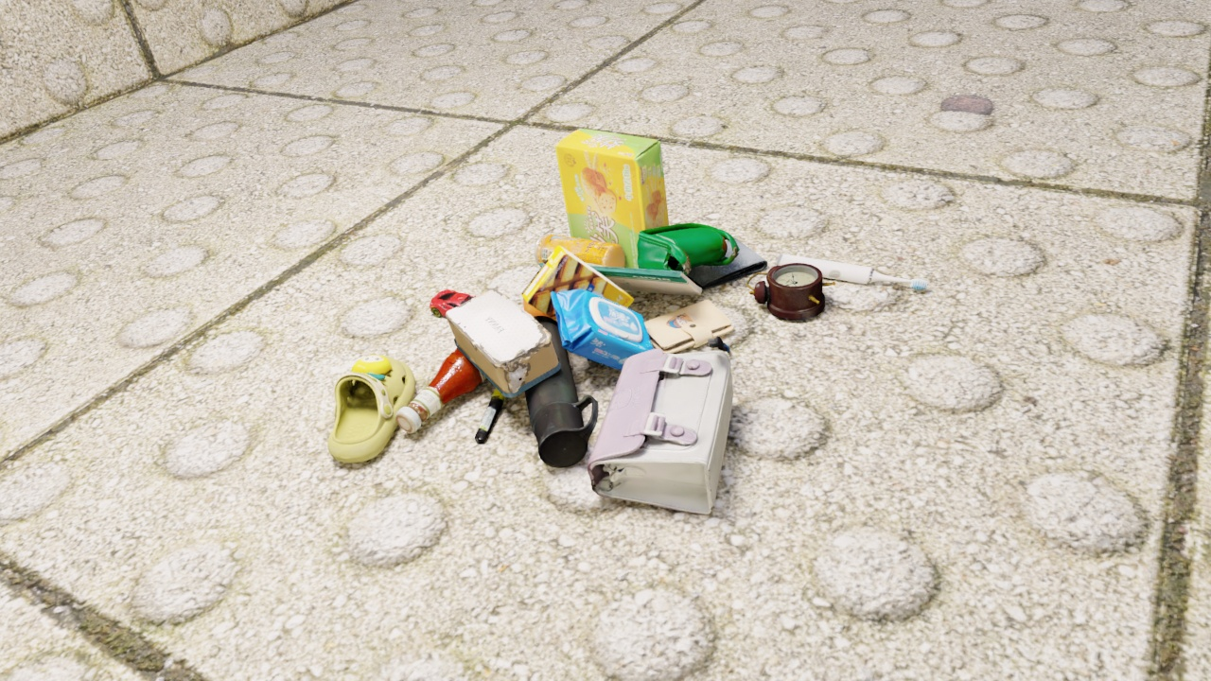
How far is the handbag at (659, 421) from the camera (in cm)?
101.9
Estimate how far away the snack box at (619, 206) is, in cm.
136.5
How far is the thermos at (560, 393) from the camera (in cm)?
111.4
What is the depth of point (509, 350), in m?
1.089
